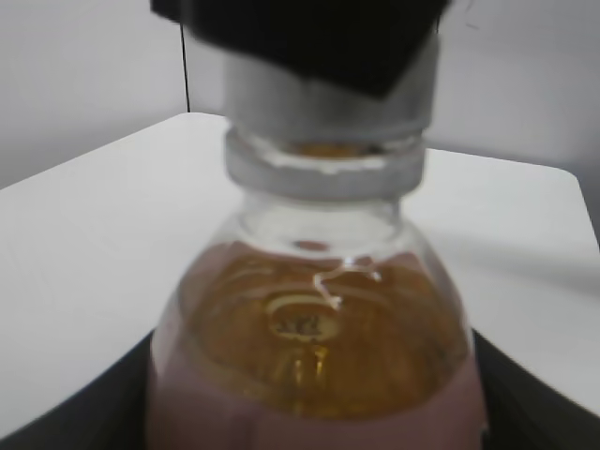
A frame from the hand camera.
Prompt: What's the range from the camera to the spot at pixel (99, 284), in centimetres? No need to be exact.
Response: 33

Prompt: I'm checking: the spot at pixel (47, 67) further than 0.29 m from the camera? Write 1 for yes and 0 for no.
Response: 1

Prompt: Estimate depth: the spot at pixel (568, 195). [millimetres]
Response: 515

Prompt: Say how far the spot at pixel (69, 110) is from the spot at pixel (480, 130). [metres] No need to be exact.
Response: 0.54

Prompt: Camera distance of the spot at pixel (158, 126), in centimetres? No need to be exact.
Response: 67

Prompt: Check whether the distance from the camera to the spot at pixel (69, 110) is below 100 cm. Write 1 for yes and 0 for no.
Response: 1

